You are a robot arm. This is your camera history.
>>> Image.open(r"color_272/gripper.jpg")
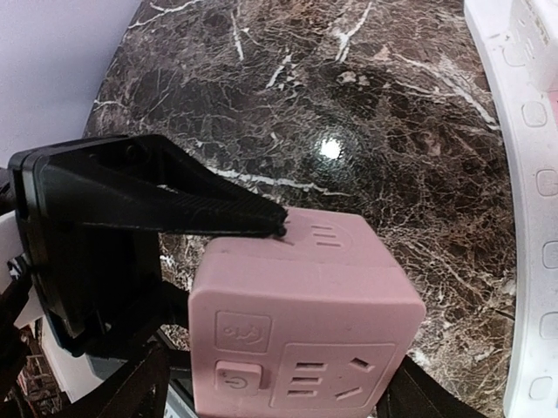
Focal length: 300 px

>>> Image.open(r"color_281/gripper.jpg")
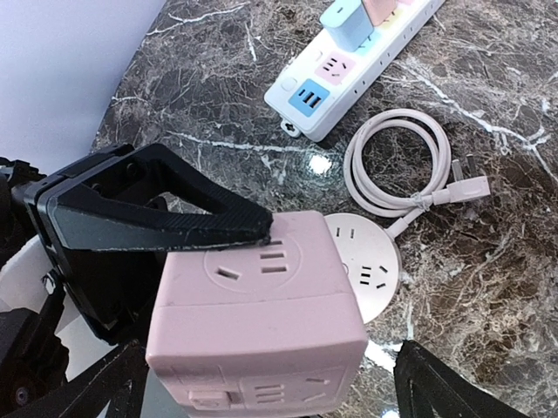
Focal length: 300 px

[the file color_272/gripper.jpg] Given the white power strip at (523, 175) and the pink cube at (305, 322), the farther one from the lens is the white power strip.
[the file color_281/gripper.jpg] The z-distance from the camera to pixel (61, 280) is 4.6 inches.
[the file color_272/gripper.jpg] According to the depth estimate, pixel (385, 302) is 2.6 inches from the camera.
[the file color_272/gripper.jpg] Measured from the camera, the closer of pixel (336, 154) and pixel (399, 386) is pixel (399, 386).
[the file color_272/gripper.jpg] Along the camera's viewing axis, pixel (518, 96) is 5.1 inches out.
